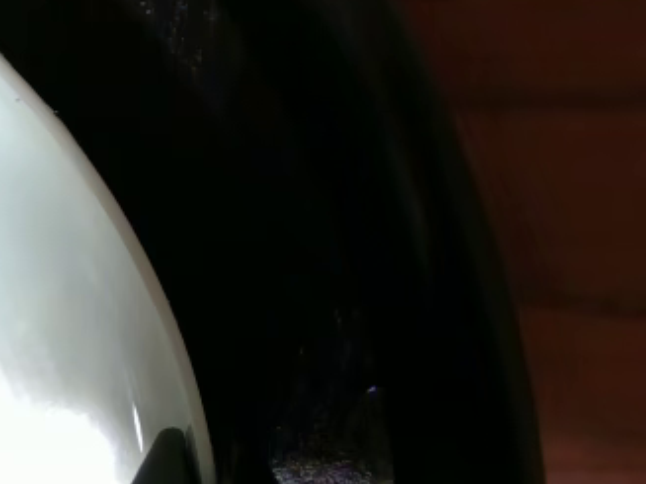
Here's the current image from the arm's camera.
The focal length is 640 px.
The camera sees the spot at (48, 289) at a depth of 90 millimeters.
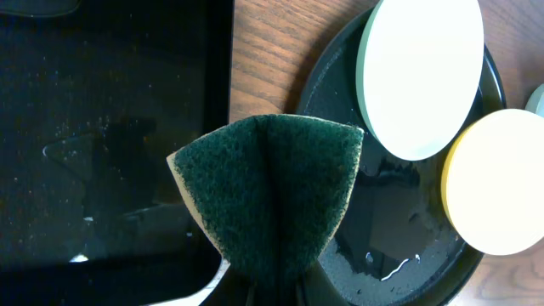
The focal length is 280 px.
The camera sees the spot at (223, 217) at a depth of 80 millimeters.
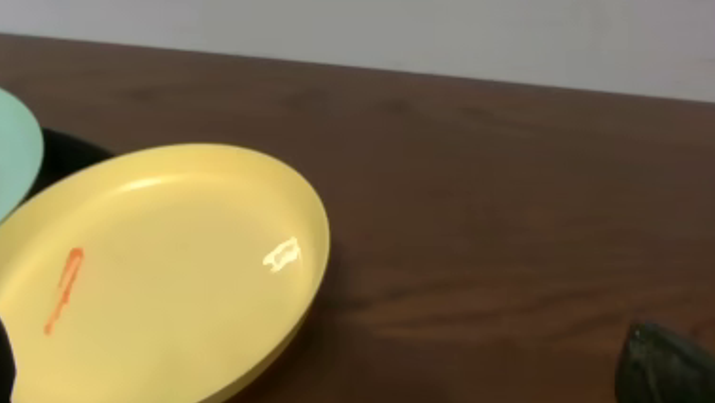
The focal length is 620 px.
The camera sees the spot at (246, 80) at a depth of 548 millimeters.
